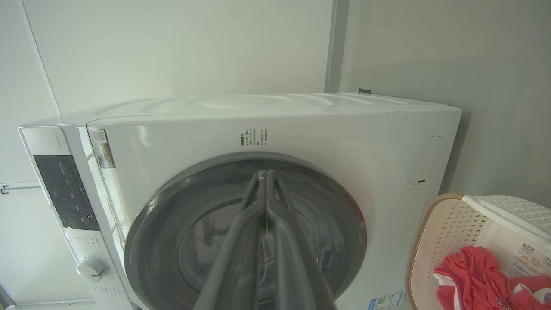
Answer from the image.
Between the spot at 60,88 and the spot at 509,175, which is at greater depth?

That would be the spot at 60,88.

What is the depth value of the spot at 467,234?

The camera is 40.6 centimetres from the spot at 467,234.

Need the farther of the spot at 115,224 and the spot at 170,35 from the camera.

The spot at 170,35 is farther.

